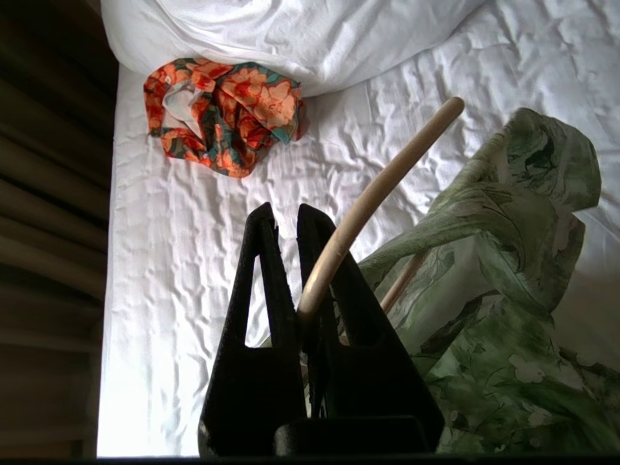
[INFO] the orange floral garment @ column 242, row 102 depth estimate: 83.6cm
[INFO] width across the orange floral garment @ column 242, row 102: 22.6cm
